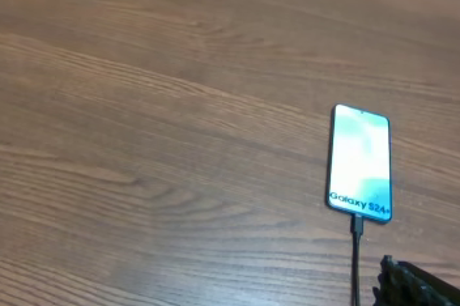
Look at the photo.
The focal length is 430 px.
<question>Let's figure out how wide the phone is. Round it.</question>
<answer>About 8 cm.</answer>
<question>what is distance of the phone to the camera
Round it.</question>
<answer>About 50 cm.</answer>
